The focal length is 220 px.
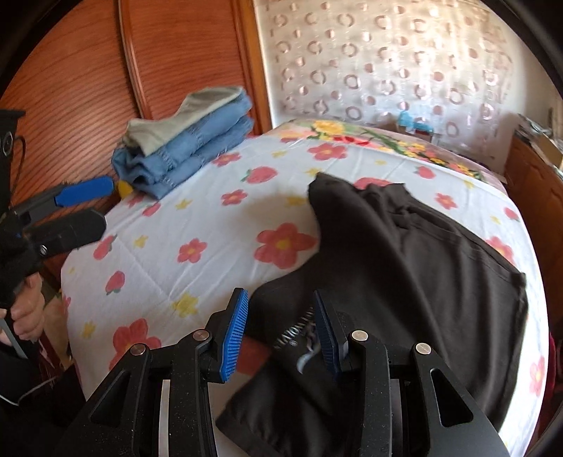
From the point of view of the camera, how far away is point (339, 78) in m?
1.655

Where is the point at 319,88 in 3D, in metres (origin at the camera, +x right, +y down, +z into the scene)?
(0.392, -1.526, 1.815)

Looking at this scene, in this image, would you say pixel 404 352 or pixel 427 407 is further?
pixel 404 352

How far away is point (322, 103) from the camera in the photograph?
1926 mm

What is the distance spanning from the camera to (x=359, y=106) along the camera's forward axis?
1.778m

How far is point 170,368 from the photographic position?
0.203 feet

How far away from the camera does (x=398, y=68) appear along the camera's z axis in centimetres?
131.9

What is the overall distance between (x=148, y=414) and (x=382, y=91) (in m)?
2.305

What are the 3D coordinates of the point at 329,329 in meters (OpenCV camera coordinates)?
(0.020, 0.034, 0.083)

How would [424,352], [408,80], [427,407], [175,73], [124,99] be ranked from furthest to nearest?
[408,80], [175,73], [124,99], [424,352], [427,407]

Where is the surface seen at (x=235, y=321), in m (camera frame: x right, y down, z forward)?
(-0.019, 0.034, 0.091)

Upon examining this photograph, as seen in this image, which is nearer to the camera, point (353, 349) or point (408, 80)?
point (353, 349)

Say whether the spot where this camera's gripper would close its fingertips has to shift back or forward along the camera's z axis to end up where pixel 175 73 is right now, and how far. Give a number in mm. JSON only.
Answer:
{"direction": "forward", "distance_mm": 558}

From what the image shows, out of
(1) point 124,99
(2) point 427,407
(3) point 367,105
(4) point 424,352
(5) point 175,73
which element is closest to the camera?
(2) point 427,407

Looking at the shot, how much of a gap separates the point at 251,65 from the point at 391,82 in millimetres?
1298

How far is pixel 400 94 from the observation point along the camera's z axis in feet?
4.876

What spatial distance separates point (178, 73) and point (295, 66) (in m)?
1.563

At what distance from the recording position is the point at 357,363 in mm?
64

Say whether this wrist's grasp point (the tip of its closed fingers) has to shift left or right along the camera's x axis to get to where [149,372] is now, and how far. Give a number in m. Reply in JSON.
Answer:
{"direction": "left", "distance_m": 0.045}

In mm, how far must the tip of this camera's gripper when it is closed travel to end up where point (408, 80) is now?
2229

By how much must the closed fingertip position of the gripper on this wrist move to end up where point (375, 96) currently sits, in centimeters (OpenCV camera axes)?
(88.9, -139.4, 149.5)

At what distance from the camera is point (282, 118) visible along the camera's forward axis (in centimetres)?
223.1

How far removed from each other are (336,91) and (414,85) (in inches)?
30.39

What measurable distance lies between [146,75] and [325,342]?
1.014m

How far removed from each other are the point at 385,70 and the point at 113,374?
2301 mm

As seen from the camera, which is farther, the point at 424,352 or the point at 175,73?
the point at 175,73

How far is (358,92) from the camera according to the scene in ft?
5.509
